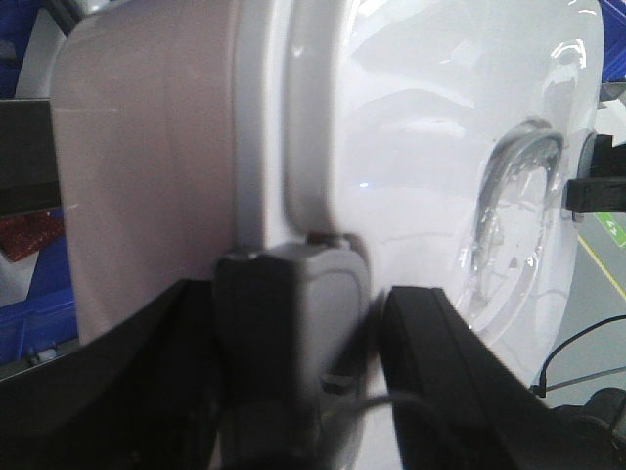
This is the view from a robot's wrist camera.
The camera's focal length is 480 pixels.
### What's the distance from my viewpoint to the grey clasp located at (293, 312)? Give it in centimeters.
About 8.3 centimeters.

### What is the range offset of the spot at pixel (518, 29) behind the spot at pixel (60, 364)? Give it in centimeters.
About 6.9 centimeters.

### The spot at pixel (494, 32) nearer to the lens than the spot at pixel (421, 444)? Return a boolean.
False

